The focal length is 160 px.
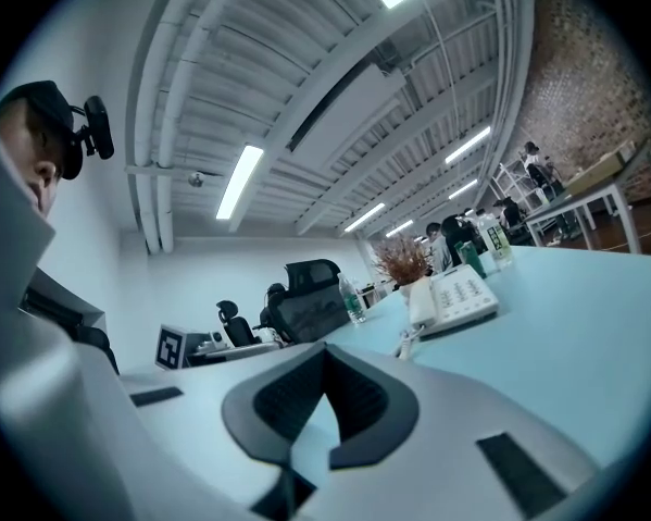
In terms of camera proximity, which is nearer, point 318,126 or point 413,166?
point 318,126

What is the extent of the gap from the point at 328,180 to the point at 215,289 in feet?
9.41

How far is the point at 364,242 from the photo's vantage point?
5.12 metres

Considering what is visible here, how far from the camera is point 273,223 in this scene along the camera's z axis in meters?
3.81

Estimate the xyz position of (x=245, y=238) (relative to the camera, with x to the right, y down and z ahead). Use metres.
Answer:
(-1.675, -0.450, 3.208)

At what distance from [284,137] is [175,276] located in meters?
2.63

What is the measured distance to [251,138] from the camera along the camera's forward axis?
1.81 meters

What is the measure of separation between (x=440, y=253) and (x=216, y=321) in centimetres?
317.5

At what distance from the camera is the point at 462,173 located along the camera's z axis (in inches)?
143.64

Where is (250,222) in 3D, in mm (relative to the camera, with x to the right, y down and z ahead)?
(-1662, -839, 3405)

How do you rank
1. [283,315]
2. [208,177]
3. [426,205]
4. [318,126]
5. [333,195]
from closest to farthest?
[283,315] → [318,126] → [208,177] → [333,195] → [426,205]

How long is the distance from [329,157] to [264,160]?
0.89 metres

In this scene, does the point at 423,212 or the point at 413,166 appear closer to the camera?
the point at 413,166

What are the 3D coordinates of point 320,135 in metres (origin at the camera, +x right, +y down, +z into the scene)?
(-0.069, -1.499, 1.682)

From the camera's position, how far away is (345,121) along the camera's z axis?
1.57 m

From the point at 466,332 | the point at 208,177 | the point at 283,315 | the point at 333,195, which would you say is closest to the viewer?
the point at 466,332

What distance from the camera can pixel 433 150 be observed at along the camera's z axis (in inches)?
116.98

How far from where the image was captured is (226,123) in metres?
1.48

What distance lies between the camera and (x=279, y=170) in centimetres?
238.9

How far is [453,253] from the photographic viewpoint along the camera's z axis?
1.23 meters

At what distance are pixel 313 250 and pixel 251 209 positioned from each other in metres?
1.87

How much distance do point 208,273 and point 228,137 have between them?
2157 millimetres

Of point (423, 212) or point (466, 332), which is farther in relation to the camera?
point (423, 212)
